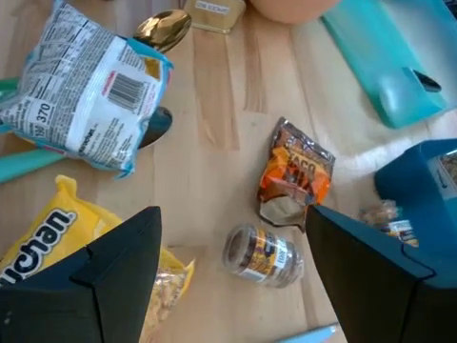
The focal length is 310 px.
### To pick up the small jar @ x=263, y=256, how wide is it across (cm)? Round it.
4 cm

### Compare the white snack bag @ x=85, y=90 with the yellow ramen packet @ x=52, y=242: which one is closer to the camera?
the yellow ramen packet

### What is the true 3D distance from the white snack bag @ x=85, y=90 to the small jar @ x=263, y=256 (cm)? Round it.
18 cm

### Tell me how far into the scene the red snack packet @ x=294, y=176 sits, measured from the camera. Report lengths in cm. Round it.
30 cm

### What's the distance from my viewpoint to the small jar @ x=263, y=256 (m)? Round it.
0.23 m

